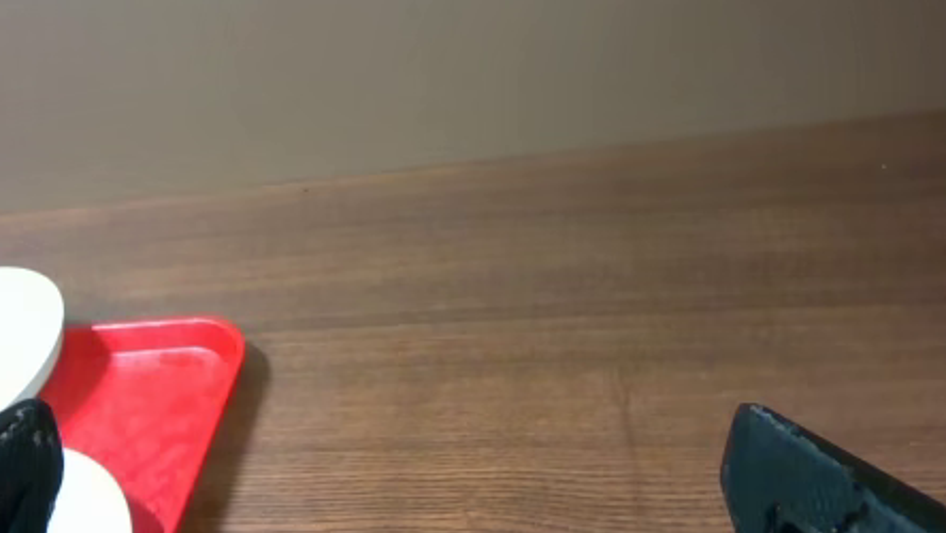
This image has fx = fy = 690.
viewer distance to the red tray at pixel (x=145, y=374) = 16.4 in.
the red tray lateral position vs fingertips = Left 5.9 in.
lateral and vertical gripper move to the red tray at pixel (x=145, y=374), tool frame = Left 5.9 in / down 8.2 in.
